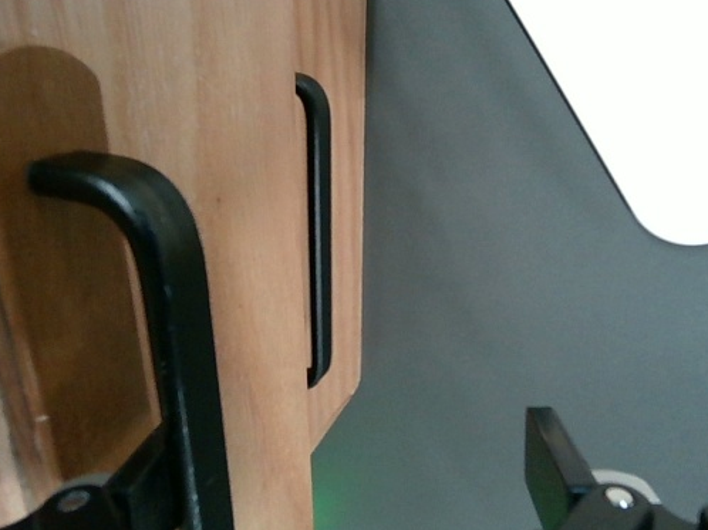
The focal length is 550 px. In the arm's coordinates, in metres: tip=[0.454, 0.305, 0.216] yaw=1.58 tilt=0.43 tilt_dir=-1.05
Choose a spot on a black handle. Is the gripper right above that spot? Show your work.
Black handle: at (309, 90)
Where the gripper would land: (509, 200)
Offset right in the image ≈ -0.068 m
Offset up in the image ≈ 0.081 m
Image right, in the arm's axes = (cos(yaw), sin(yaw)) = (cos(1.58), sin(1.58)) = (-0.009, 1.000)
Image up, in the arm's axes = (-sin(yaw), cos(yaw)) = (-1.000, -0.009)
Move = offset right · image right + offset up · image up = -0.068 · (-0.009, 1.000) + 0.081 · (-1.000, -0.009) = (-0.080, -0.069) m
Goal = tip + move = (0.454, 0.305) + (-0.080, -0.069) = (0.374, 0.236) m
Distance to move = √((-0.080)² + (-0.069)²) = 0.106 m
Lined up (within 0.02 m)? 0.106 ≥ 0.02, so no
